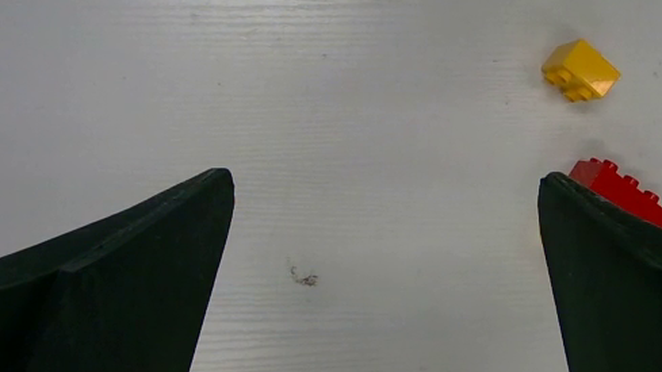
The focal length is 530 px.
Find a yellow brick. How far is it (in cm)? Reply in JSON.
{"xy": [576, 66], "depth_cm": 29.5}
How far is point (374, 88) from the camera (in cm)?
31.1
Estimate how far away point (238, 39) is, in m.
0.30
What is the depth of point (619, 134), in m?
0.33
